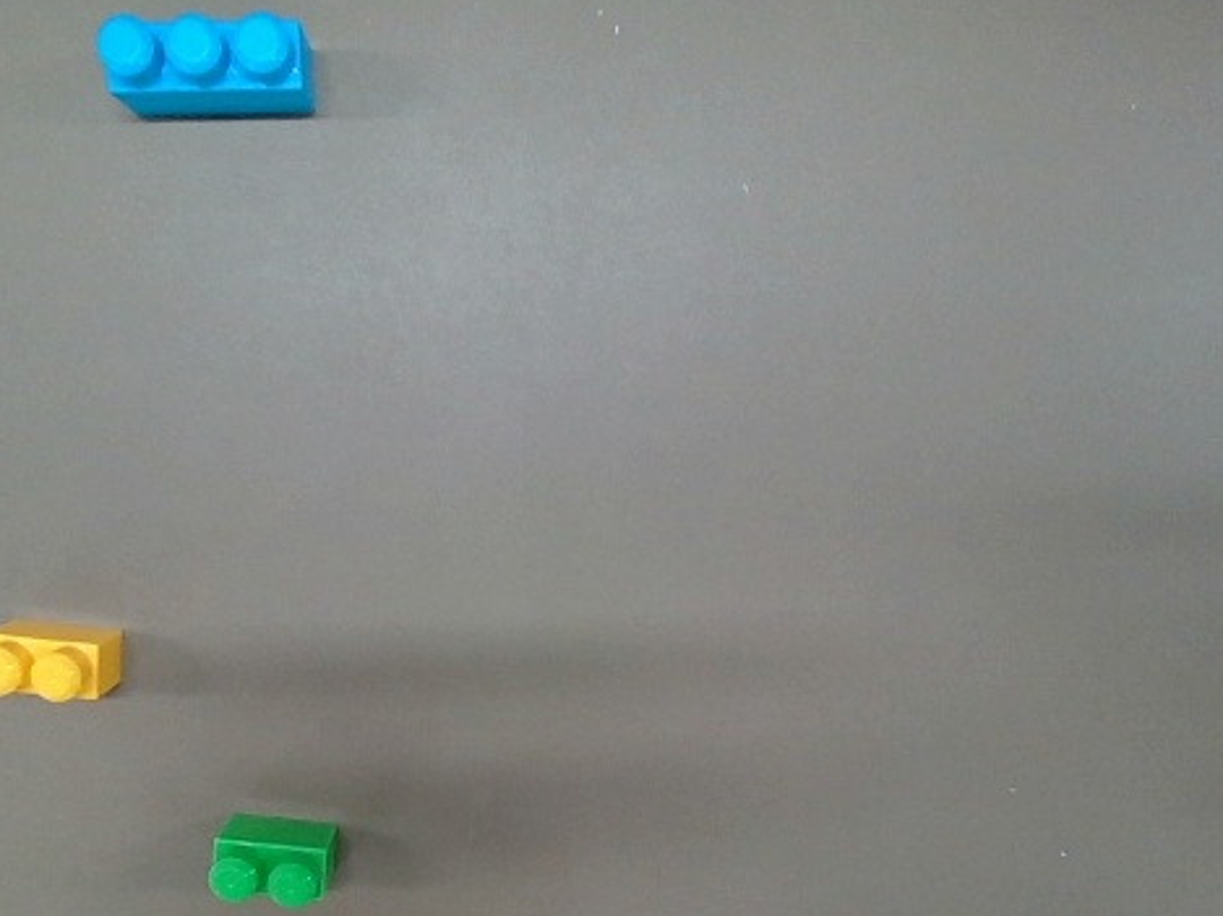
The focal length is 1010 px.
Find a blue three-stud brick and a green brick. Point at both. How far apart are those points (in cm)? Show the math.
Blue three-stud brick: at (178, 69), depth ≈ 47.5 cm
Green brick: at (282, 859), depth ≈ 56.1 cm
Gap across the image ≈ 39.7 cm
Depth gap = 56.1 - 47.5 = 8.6 cm
Distance = sqrt(gap across the image^2 + depth gap^2) = sqrt(39.7^2 + 8.6^2) = 40.6 cm
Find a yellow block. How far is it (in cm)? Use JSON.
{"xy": [29, 656], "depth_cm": 53.4}
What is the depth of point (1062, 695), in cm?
58.5
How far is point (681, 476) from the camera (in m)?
0.56
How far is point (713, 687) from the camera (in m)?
0.58
